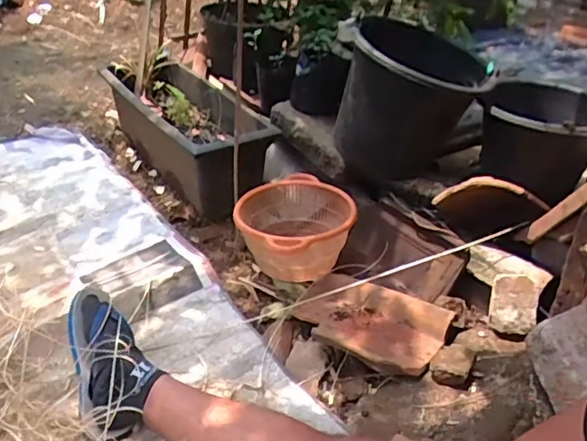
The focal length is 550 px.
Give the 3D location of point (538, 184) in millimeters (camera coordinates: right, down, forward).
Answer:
(532, -77, 1201)

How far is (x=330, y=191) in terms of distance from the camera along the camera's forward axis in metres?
1.211

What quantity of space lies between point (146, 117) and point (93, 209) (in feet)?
0.842

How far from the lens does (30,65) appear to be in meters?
2.035

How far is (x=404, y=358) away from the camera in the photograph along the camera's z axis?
900 millimetres

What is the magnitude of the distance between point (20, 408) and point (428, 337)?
677mm

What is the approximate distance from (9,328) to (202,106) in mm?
782

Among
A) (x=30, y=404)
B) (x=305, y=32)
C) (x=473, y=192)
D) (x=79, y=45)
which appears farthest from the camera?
(x=79, y=45)

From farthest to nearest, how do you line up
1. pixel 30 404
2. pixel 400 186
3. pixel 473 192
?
pixel 400 186
pixel 473 192
pixel 30 404

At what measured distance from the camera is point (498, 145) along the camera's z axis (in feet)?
3.659

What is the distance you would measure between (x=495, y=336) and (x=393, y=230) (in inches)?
11.70

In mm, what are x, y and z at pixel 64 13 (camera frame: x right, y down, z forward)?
(-1045, -946, 2527)

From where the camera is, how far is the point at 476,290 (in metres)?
1.053

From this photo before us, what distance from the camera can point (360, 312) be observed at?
103.1cm

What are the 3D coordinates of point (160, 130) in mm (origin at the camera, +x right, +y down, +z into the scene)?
(-308, -208, 1282)

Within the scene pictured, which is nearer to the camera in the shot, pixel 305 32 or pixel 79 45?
pixel 305 32

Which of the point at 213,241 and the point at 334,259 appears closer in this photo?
the point at 334,259

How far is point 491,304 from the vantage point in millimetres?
970

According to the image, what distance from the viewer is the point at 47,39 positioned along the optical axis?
2307 mm

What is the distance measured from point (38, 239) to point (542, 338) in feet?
3.399

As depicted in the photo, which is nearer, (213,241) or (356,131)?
(356,131)

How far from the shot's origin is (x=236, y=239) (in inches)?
50.12

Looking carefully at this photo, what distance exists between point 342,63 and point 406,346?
29.06 inches
